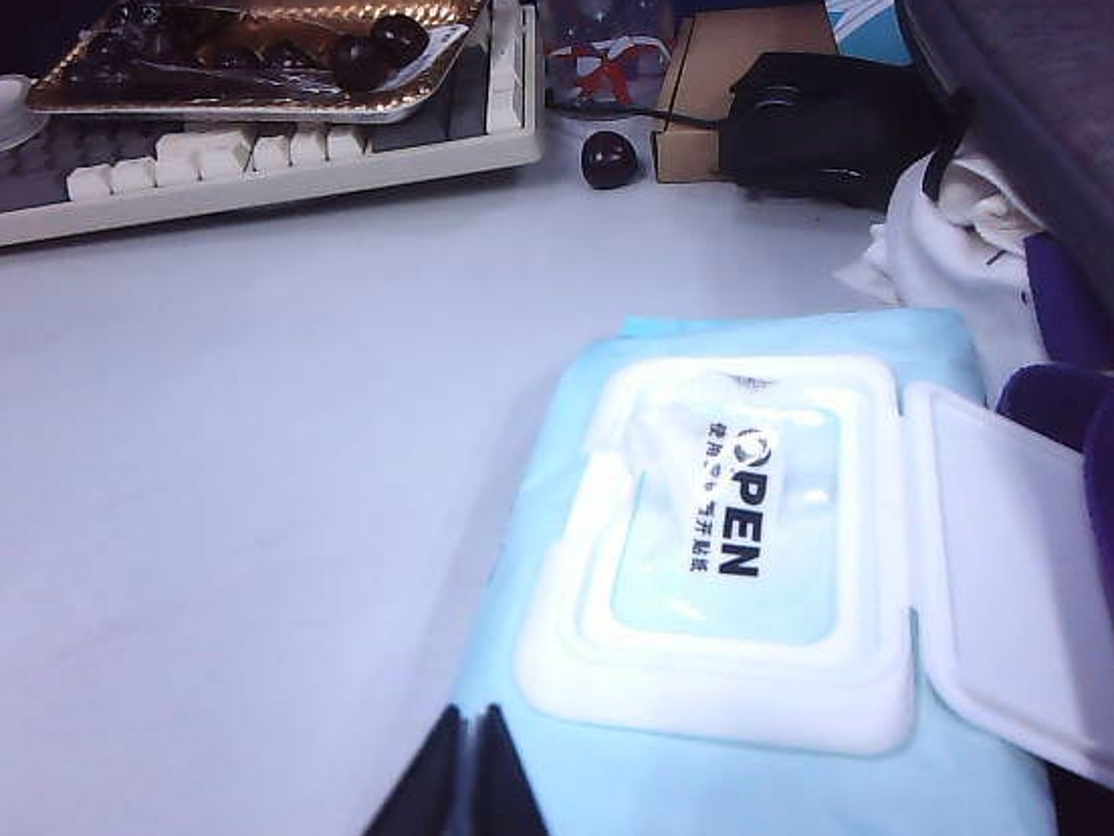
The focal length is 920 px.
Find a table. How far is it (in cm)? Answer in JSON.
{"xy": [204, 445], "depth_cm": 34.8}
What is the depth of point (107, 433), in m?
0.36
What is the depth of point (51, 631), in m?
0.28
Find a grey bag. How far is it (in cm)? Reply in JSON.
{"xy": [1072, 77], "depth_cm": 26.3}
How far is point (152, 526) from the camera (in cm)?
31.6
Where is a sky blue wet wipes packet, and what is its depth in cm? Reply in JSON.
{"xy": [747, 798], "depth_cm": 18.0}
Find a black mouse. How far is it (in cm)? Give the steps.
Position in the image: (806, 120)
Edges: (822, 200), (842, 56)
Size in the image = √((842 − 822)² + (200 − 56)²) = 145 px
Actual size ≈ 6.4 cm
Depth = focal length × actual size ÷ size in the image = 920 × 6.4 ÷ 145 = 40.6 cm
